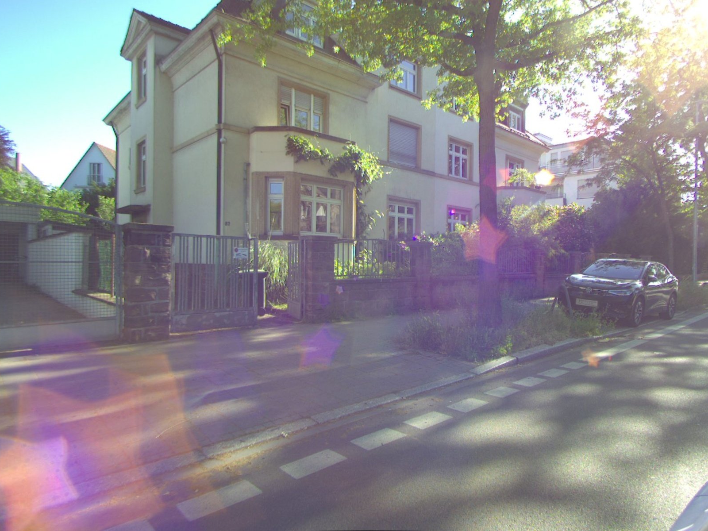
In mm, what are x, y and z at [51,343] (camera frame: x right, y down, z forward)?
(-4330, 1070, 6496)

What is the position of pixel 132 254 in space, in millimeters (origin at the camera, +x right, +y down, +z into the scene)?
(-3436, -163, 6990)

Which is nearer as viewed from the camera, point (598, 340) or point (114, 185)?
point (598, 340)

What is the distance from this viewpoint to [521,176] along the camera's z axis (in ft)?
75.7

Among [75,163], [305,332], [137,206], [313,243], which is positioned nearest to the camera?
[305,332]

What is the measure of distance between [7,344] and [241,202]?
26.4ft

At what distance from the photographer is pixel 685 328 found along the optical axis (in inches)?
394

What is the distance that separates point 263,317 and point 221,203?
15.9 ft

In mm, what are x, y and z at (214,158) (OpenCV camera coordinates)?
(-4281, -3190, 13696)

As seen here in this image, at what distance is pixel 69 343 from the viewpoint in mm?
6848

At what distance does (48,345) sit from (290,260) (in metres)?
4.91

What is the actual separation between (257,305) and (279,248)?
4.88 m

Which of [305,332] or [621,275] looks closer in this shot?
[305,332]

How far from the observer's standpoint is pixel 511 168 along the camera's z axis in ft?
80.1

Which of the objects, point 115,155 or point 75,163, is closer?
point 115,155

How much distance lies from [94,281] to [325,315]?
201 inches

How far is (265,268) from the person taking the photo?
434 inches

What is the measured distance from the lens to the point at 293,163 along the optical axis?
44.0 feet

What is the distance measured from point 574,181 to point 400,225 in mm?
25989

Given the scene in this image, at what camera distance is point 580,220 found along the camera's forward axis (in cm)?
2366

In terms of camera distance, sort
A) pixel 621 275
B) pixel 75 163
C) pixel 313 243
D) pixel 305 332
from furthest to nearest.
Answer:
1. pixel 75 163
2. pixel 621 275
3. pixel 313 243
4. pixel 305 332

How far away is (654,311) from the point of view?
11.3 meters

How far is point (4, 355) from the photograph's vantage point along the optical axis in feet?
20.0
